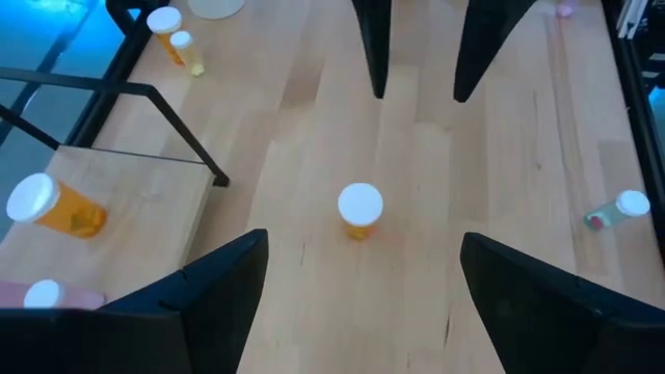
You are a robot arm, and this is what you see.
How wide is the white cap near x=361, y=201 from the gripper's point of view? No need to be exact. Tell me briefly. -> Approximately 44 mm.
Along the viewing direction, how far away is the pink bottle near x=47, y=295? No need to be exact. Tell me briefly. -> Around 269 mm.
